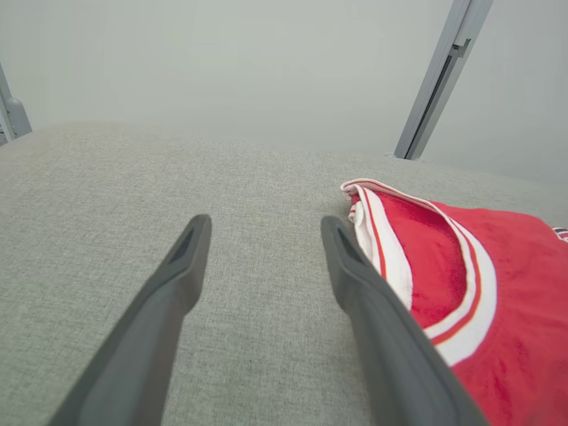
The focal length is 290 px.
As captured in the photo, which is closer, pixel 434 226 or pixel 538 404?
pixel 538 404

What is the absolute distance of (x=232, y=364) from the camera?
15.3 centimetres

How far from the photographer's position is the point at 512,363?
13.9 cm

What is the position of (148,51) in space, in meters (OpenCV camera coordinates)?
(-0.291, -0.351, 0.601)

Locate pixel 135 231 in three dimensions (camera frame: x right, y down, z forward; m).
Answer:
(-0.112, 0.013, 0.217)

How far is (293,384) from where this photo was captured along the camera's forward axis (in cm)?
14.9

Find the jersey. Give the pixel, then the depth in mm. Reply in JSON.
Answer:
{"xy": [500, 296], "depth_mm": 164}

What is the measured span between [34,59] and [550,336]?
962mm

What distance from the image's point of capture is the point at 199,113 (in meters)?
0.68

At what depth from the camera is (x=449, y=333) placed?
0.471 feet

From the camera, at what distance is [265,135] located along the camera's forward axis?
0.69 meters

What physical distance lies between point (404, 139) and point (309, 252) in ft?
1.87

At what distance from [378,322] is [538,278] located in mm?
171

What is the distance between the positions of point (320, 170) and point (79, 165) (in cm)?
25.5

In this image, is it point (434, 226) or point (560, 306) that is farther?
point (434, 226)

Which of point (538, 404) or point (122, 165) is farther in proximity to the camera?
point (122, 165)

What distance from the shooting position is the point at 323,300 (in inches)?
7.45

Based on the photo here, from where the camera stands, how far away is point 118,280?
18.2 centimetres
